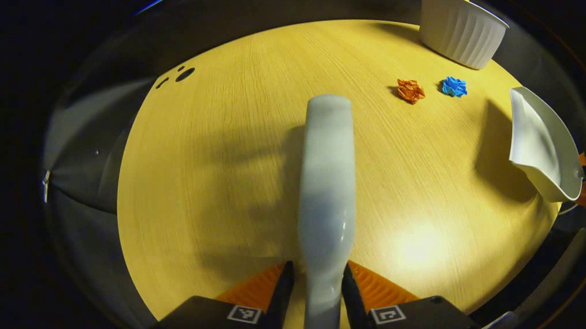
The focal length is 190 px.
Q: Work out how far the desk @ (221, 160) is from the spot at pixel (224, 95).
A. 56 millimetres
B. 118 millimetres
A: B
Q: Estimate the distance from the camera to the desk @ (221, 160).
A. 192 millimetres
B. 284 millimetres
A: A
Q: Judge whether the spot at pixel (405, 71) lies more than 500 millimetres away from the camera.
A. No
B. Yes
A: A
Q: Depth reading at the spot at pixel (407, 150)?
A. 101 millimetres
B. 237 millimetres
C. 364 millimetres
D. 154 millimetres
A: D
